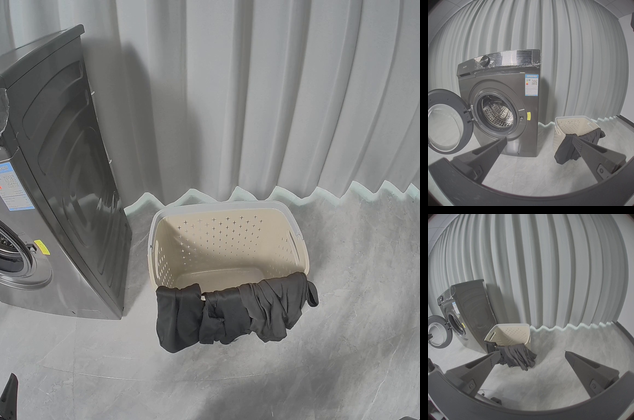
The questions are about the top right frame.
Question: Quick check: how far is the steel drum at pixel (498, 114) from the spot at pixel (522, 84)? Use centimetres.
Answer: 50.9

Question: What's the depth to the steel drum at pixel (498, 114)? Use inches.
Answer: 27.7

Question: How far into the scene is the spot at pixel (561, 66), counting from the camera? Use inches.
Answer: 32.1

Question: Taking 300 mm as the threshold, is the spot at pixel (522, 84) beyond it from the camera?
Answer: Yep.

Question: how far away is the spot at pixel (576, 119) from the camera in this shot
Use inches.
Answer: 25.4

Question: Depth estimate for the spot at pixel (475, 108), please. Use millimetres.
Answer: 442

